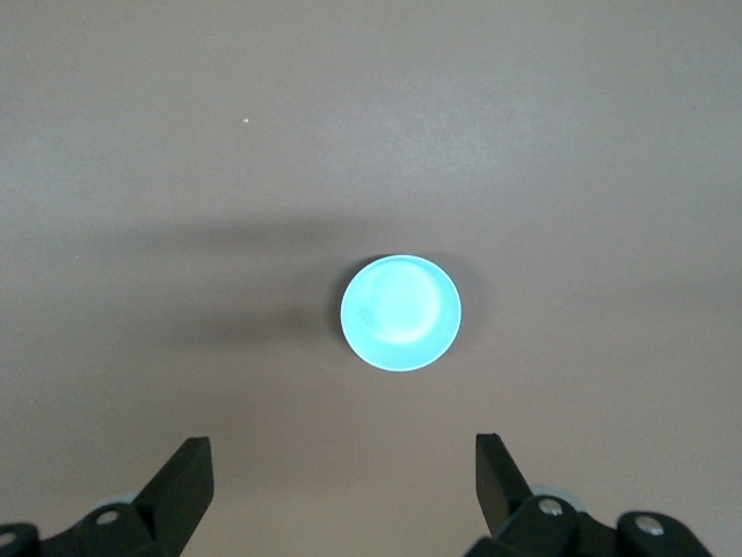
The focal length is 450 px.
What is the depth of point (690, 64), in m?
0.435
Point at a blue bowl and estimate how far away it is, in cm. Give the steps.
Pixel: (400, 308)
Endpoints: (341, 313), (460, 313)
Span in the image = 460 - 341 = 119 px
Physical span ≈ 12.4 cm
Depth = focal length · physical span / span in the image = 450 · 12.4 / 119 = 46.9 cm
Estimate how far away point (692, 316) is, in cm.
49.3
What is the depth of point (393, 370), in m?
0.505
